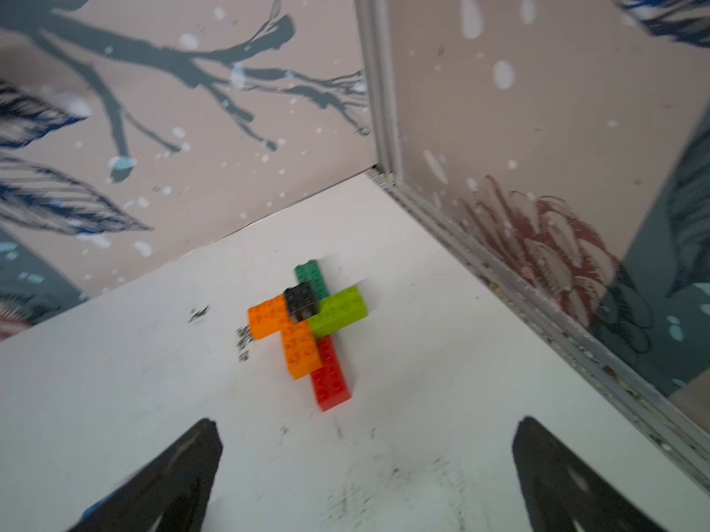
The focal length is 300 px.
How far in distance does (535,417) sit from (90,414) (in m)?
0.472

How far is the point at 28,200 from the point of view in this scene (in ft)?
1.386

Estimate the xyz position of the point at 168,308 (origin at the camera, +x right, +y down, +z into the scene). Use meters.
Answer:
(-0.266, 0.057, 0.441)

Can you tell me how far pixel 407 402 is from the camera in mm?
291

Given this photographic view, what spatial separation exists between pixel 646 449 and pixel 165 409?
1.490 feet

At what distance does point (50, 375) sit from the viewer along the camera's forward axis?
1.329 ft

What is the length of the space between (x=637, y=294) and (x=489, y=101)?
0.223 m

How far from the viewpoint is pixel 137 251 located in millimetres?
512

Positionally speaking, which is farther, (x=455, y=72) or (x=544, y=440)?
(x=455, y=72)

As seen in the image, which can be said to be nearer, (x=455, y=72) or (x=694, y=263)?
(x=694, y=263)

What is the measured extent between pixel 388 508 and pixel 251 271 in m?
0.332

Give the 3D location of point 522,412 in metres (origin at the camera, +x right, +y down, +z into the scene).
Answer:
(0.152, 0.123, 0.264)

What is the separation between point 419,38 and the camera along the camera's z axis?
0.372 meters

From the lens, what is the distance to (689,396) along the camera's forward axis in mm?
259

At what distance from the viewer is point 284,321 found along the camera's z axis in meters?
0.335

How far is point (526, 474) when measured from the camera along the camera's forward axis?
0.286ft

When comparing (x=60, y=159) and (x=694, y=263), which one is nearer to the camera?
(x=694, y=263)
